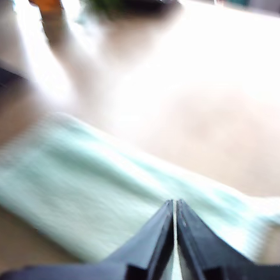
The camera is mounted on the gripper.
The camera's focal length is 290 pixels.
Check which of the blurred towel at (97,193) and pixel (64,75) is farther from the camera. Pixel (64,75)
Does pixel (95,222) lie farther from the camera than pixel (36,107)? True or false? False
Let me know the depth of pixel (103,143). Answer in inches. About 15.3 inches
